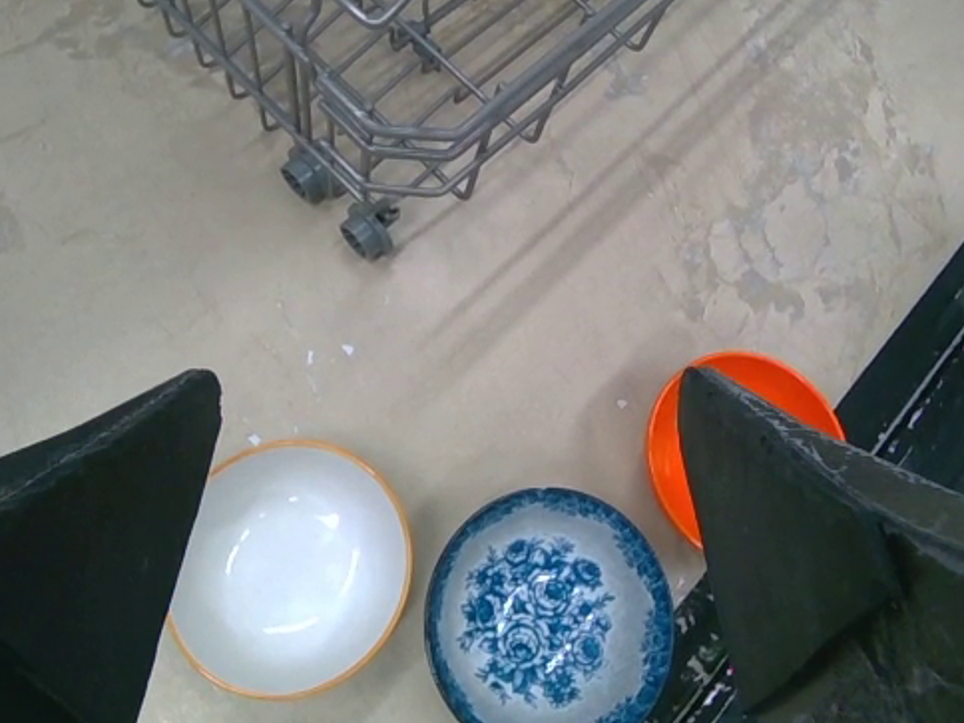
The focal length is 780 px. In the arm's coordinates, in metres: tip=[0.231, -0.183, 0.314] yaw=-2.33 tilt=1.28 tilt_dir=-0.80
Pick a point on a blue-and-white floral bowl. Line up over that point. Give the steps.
Blue-and-white floral bowl: at (548, 608)
Where the gripper would land: (401, 527)
Offset right in the picture ≈ 0.080 m
Offset up in the picture ≈ -0.035 m
Picture right, in the arm's axes = (cos(yaw), sin(yaw)) = (cos(-2.33), sin(-2.33)) = (-0.688, -0.725)
Picture up, in the arm's axes = (-sin(yaw), cos(yaw)) = (0.725, -0.688)
Move = offset right × picture right + offset up × picture up = 0.080 × (-0.688, -0.725) + (-0.035) × (0.725, -0.688) = (-0.080, -0.034) m
Target = tip + move = (0.231, -0.183) + (-0.080, -0.034) = (0.151, -0.217) m
Length of the move = √((-0.080)² + (-0.034)²) = 0.087 m
Lined up before the move (within 0.02 m)? 0.087 ≥ 0.02, so no
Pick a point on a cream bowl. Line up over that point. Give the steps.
Cream bowl: at (285, 568)
Where the gripper would land: (401, 527)
Offset right in the picture ≈ -0.056 m
Offset up in the picture ≈ -0.017 m
Picture right, in the arm's axes = (cos(yaw), sin(yaw)) = (cos(-2.33), sin(-2.33)) = (-0.688, -0.725)
Picture up, in the arm's axes = (-sin(yaw), cos(yaw)) = (0.725, -0.688)
Move = offset right × picture right + offset up × picture up = -0.056 × (-0.688, -0.725) + (-0.017) × (0.725, -0.688) = (0.026, 0.052) m
Target = tip + move = (0.231, -0.183) + (0.026, 0.052) = (0.257, -0.131) m
Length of the move = √(0.026² + 0.052²) = 0.058 m
Lined up before the move (within 0.02 m)? 0.058 ≥ 0.02, so no
